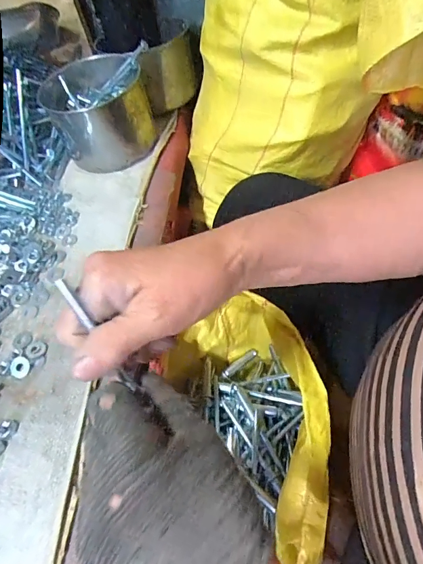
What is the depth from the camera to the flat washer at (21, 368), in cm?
35.1
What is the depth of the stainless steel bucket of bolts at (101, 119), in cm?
51.4
